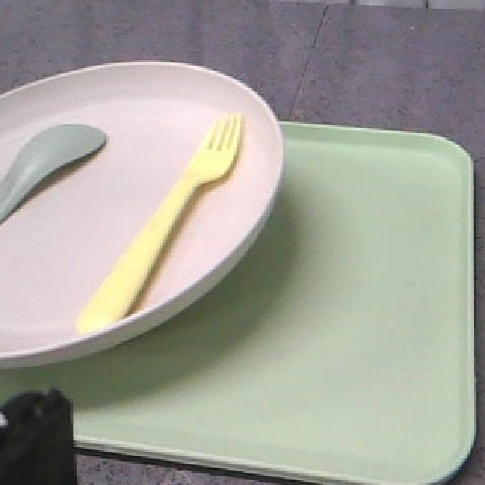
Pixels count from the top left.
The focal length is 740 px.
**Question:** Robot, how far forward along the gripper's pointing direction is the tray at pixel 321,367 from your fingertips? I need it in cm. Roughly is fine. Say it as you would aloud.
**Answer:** twenty-one centimetres

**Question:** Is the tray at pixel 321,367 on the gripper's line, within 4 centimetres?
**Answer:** nope

